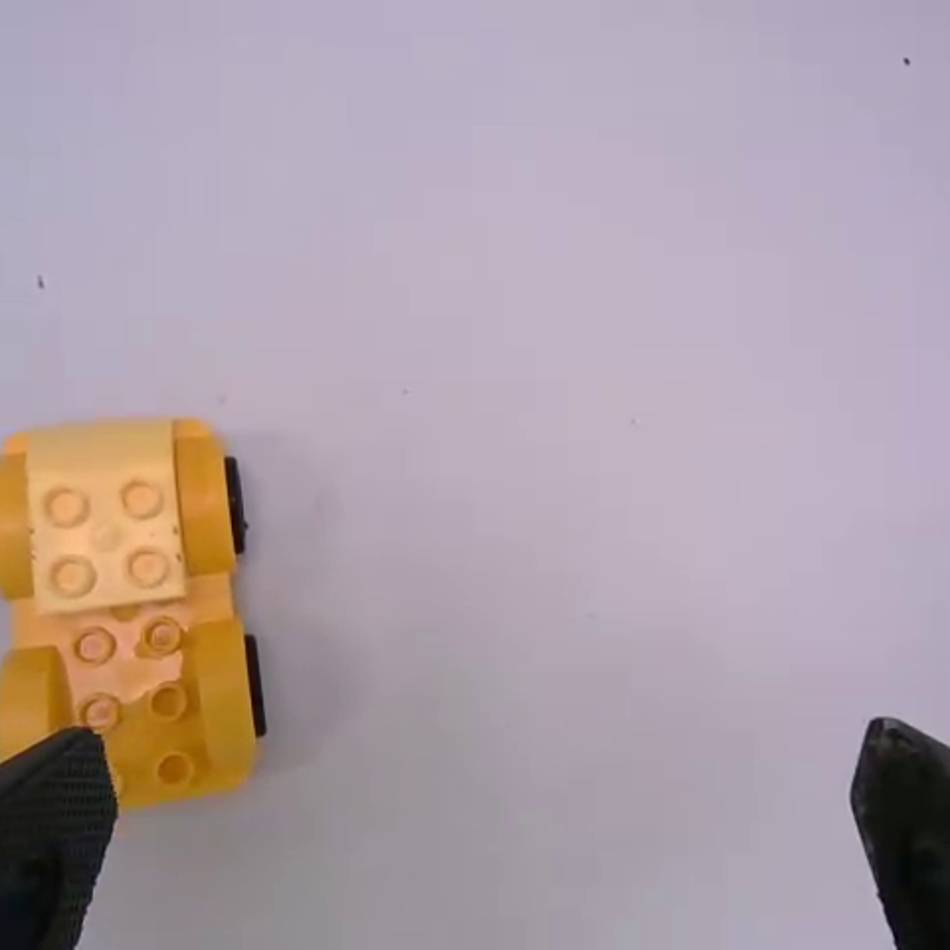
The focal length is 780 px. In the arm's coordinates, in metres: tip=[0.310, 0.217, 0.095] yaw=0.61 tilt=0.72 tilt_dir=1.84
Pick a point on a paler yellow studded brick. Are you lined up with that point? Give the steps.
Paler yellow studded brick: at (107, 519)
Where the gripper would land if it went straight down: (351, 706)
Offset right in the image ~ -0.061 m
Offset up in the image ~ 0.045 m
Image right, in the arm's axes = (cos(yaw), sin(yaw)) = (cos(0.61), sin(0.61)) = (0.820, 0.573)
Image up, in the arm's axes = (-sin(yaw), cos(yaw)) = (-0.573, 0.820)
Move = offset right * image right + offset up * image up = -0.061 * (0.820, 0.573) + 0.045 * (-0.573, 0.820) = (-0.076, 0.002) m
Target = tip + move = (0.310, 0.217) + (-0.076, 0.002) = (0.234, 0.219) m
Length of the move = sqrt((-0.076)**2 + 0.002**2) = 0.076 m
Lined up (within 0.02 m)? 0.076 >= 0.02, so no
